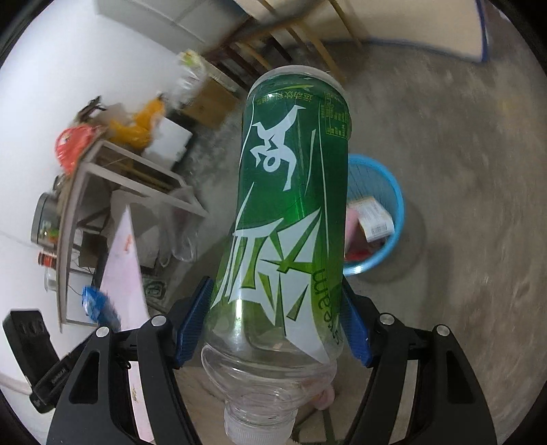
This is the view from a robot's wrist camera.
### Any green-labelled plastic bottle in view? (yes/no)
Yes

